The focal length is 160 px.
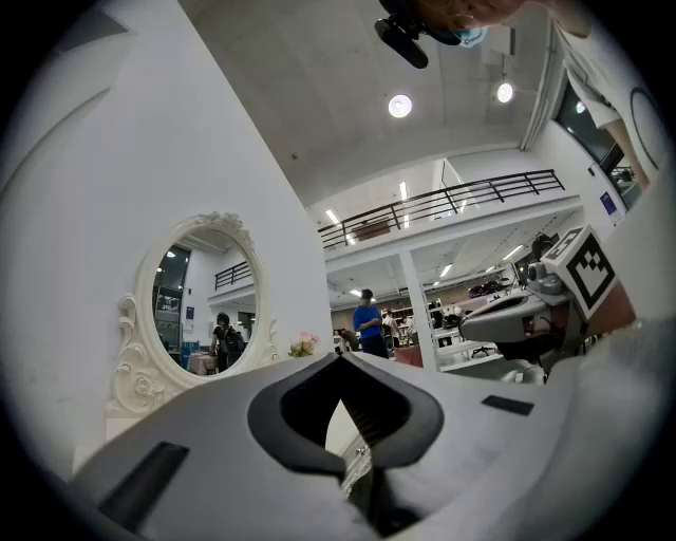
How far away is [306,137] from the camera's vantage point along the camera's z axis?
3.34 m

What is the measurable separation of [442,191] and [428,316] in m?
2.84

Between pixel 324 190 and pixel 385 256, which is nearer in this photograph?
pixel 385 256

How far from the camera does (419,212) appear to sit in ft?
10.91

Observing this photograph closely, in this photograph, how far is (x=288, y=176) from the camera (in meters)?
4.24

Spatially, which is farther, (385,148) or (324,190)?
(324,190)

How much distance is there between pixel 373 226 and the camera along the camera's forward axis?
139.84 inches

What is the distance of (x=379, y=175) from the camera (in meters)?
4.15

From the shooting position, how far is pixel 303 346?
2.497ft

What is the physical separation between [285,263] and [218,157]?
0.72 m

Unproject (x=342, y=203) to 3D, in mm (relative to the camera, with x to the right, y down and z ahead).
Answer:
(144, -2195, 4995)

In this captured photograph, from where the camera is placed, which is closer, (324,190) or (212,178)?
(212,178)

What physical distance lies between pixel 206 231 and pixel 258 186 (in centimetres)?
51.4

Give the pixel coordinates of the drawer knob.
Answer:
[362, 451]

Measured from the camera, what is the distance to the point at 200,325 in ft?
1.49

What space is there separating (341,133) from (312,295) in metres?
4.18

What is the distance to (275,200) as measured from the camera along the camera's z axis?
3.443 ft

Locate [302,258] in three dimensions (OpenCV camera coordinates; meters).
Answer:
(-0.283, -0.093, 1.239)
